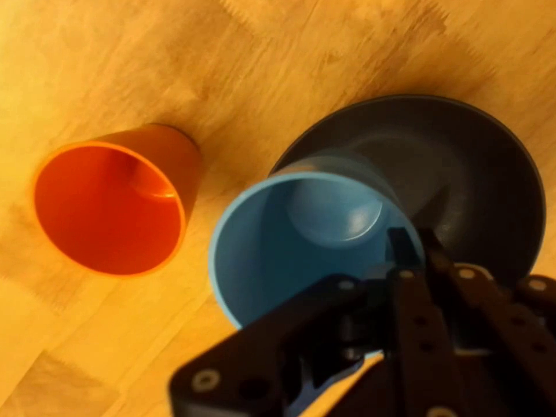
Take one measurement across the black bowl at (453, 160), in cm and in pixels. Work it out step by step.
Actual size ≈ 14.0 cm
Edges: (326, 117), (544, 223)
Size in the image = √((544 − 326)² + (223 − 117)²) = 242 px
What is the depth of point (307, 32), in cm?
26.1
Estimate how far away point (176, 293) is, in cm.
33.8
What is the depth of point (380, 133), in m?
0.283
